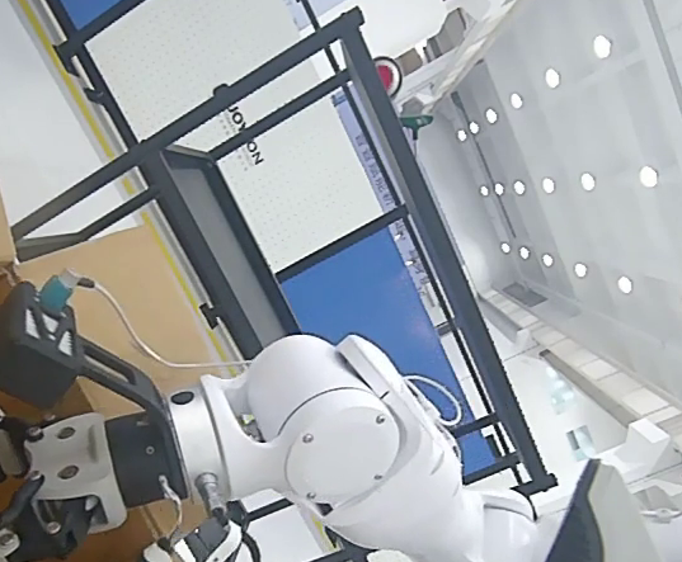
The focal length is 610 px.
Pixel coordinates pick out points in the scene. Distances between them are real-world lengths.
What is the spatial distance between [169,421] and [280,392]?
6.9cm

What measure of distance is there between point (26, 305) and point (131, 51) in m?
3.048

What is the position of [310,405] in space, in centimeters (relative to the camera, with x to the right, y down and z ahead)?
(-1.7, 6.9, 34.3)

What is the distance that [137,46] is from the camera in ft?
9.905

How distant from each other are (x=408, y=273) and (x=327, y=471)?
2.794m

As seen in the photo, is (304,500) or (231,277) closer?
(304,500)

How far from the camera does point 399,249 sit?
3.086 meters

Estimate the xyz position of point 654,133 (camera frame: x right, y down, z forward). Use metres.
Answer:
(2.665, -1.222, 5.784)

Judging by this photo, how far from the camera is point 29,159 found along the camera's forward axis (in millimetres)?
2204

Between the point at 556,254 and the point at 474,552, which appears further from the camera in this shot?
the point at 556,254

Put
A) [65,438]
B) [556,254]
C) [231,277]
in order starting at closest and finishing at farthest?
[65,438], [231,277], [556,254]

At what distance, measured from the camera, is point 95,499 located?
1.032 feet

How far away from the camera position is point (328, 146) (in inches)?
120.75

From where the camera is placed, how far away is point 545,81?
670.0cm

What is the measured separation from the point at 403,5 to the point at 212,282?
15.207 ft

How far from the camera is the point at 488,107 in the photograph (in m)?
7.106

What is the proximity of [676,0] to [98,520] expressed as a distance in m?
6.003

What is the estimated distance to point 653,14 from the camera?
17.929 feet

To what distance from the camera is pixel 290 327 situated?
52.14 inches

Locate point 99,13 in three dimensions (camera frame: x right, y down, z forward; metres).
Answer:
(-1.101, -1.208, 3.010)

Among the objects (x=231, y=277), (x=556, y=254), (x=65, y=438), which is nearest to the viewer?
(x=65, y=438)

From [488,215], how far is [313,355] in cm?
703.4

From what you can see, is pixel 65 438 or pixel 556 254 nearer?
pixel 65 438
